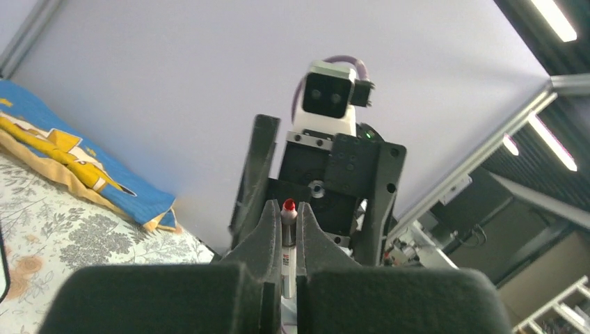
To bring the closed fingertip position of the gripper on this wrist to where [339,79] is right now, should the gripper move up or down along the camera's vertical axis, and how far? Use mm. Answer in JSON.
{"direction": "up", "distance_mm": 95}

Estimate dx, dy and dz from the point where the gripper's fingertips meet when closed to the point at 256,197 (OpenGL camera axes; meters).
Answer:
(-0.026, 0.000, -0.058)

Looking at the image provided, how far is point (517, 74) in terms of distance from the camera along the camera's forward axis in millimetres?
766

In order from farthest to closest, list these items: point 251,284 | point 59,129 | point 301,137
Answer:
1. point 59,129
2. point 301,137
3. point 251,284

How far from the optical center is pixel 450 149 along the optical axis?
2.686ft

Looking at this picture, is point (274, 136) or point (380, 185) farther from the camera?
point (274, 136)

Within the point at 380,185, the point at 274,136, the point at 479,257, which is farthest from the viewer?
the point at 479,257

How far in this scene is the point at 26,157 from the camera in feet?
1.795

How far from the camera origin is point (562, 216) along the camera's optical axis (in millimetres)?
4031

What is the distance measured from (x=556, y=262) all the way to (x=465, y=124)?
481.1 cm

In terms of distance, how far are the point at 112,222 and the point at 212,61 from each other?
0.442 metres

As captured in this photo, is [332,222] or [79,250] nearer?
[332,222]

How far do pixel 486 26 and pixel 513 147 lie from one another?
4.101m

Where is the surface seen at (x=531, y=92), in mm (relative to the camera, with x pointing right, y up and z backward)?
(619, 206, -779)

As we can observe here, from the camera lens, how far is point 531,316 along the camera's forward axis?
12.177 ft

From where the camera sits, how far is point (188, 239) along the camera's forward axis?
2.514 ft

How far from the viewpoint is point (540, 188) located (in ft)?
13.934

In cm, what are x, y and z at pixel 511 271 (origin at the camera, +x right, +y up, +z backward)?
(323.7, -152.0, -446.1)

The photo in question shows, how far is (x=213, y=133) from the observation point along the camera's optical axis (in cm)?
80.0

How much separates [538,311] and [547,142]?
2.113 m

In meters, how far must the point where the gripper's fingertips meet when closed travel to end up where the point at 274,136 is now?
0.108

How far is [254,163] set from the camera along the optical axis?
22.8 centimetres

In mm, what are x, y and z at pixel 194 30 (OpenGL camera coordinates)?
(-253, 348, -738)

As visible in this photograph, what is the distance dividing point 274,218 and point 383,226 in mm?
112

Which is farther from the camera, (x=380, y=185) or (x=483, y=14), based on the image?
(x=483, y=14)

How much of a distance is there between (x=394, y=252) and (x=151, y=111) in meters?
0.895

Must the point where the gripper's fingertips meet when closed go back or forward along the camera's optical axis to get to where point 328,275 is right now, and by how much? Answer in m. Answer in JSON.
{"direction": "back", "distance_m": 0.114}
